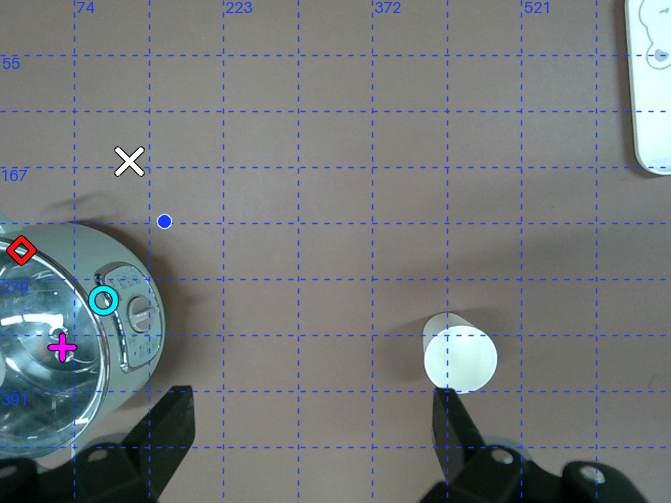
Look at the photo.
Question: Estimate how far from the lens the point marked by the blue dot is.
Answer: Estimated at 0.515 metres.

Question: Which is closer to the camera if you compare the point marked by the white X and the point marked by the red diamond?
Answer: The point marked by the red diamond is nearer the lens.

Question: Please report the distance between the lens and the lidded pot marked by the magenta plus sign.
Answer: Estimated at 0.477 metres.

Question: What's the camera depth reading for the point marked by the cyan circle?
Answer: It's about 0.414 metres away.

